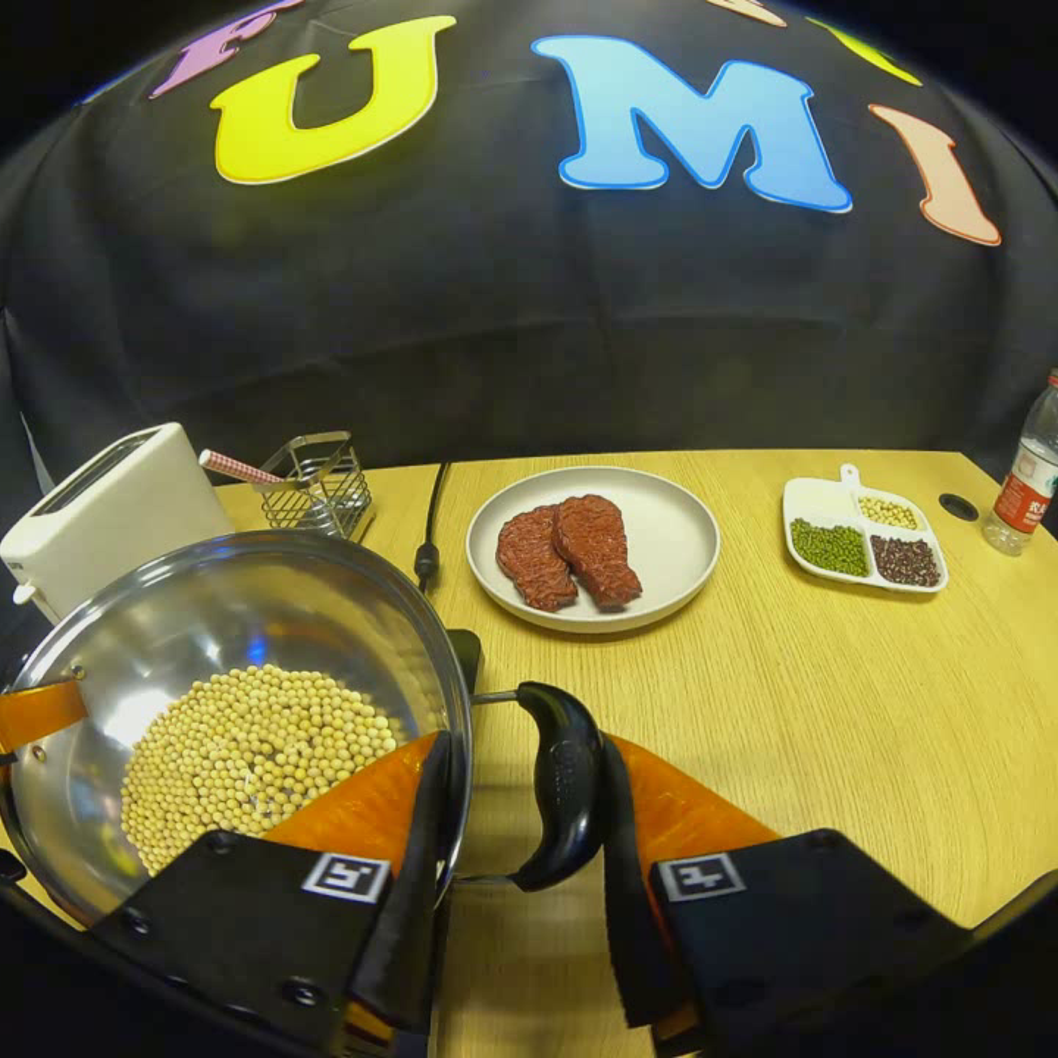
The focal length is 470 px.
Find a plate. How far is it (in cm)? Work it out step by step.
Position in the image: (670, 526)
Edges: (468, 549), (719, 549)
Apparent span = 719 - 468 = 251 px
Real span ≈ 20.3 cm
Distance = focal length * real span / apparent span = 470 * 20.3 / 251 = 38.0 cm
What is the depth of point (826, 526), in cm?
36.8
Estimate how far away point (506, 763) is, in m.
0.246
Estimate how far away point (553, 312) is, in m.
0.452
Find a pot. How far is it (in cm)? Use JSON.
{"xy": [278, 597], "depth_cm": 22.9}
